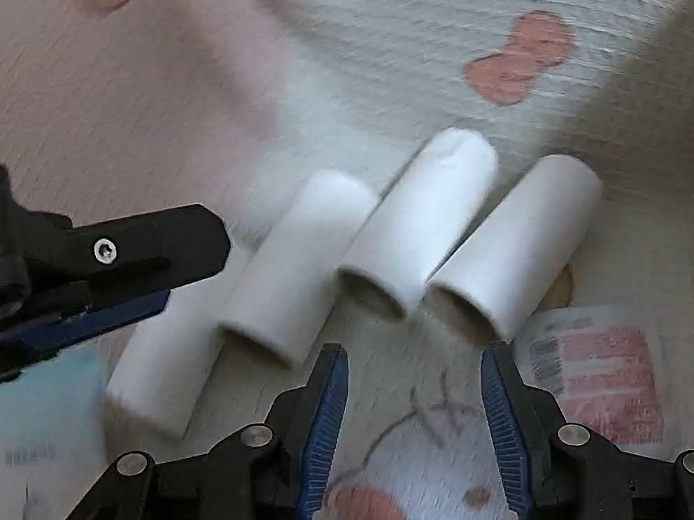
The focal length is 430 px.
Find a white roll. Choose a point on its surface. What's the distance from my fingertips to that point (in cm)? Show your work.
Where the fingertips would meet: at (415, 356), depth ~ 12.9 cm
White roll: at (511, 258), depth ~ 15.8 cm
Ahead = object depth - fingertip depth = 15.8 - 12.9 = 2.9 cm
Right of the fingertips ~ 3.6 cm
Down from the fingertips ~ -2.9 cm
Distance = sqrt(ahead**2 + right**2 + down**2) = sqrt(2.9**2 + 3.6**2 + (-2.9)**2) = 5.5 cm
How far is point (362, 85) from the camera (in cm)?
20.6
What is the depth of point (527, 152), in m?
0.200
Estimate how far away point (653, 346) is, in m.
0.156
